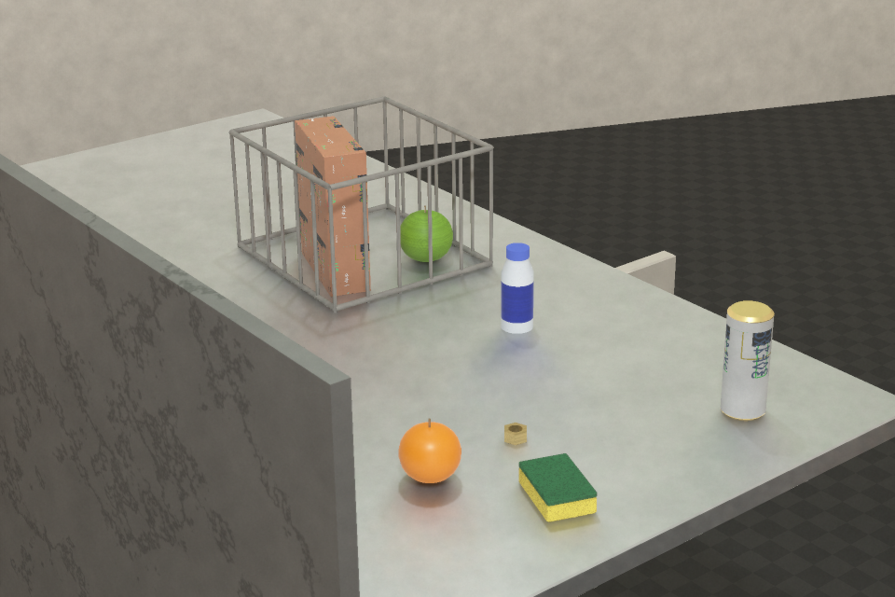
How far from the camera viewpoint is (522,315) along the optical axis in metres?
2.033

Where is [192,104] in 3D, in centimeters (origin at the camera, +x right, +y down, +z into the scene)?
(-80.4, -61.3, 493.3)

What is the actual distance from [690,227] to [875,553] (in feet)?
5.474

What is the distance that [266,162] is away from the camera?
228.6 cm

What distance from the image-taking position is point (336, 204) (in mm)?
2098

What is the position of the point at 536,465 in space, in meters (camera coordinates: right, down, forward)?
(0.096, 0.180, 1.693)

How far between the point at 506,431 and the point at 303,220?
23.52 inches

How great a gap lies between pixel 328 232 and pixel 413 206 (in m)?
0.363

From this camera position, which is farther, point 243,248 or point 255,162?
point 255,162

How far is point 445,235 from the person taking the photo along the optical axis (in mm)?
2224

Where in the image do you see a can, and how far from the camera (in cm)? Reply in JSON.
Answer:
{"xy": [747, 360], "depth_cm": 179.0}

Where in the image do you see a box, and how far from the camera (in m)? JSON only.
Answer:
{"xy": [333, 166], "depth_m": 2.074}

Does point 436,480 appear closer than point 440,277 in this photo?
Yes

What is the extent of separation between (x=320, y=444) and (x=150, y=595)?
19.96 inches

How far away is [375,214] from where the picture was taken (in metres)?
2.427

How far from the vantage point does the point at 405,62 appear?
16.658 ft

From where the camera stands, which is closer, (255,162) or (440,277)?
(440,277)

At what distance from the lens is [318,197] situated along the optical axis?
2.132 m

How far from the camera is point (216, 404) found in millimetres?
1438
